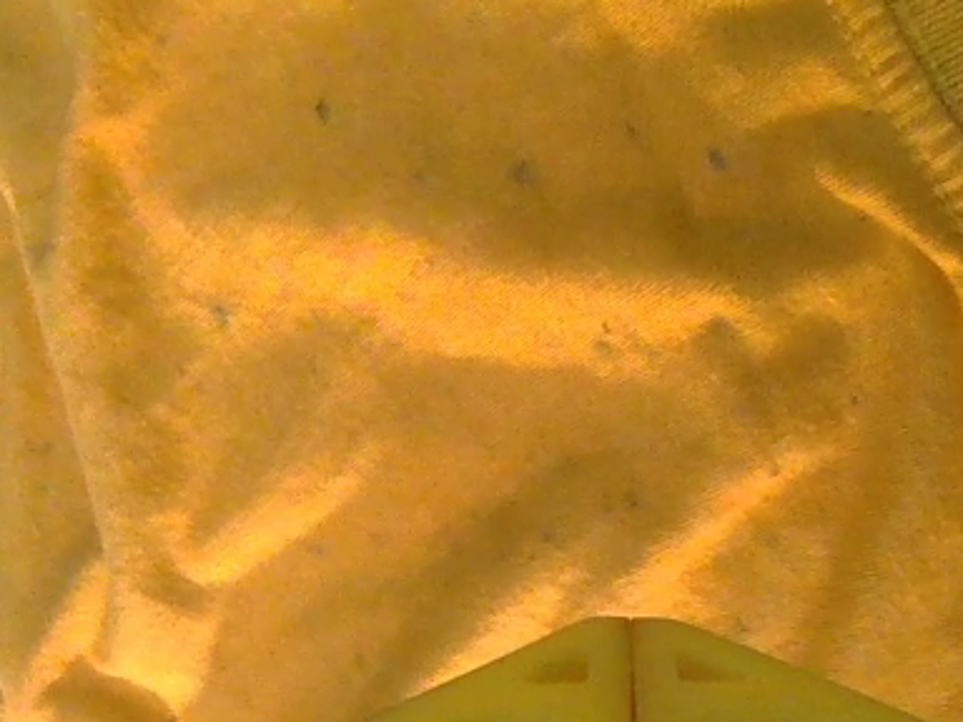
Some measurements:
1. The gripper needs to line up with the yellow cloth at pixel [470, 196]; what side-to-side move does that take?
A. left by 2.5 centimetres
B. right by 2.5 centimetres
A
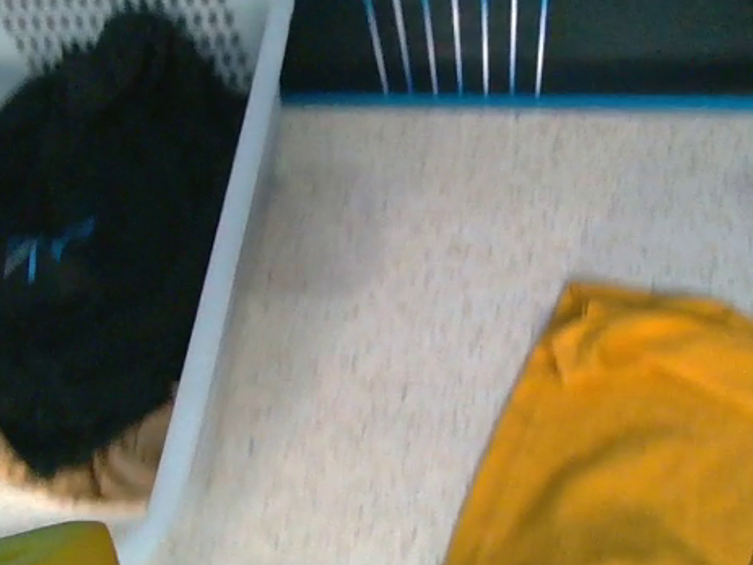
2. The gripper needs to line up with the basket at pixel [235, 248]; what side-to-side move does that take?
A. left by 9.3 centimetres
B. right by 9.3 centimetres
A
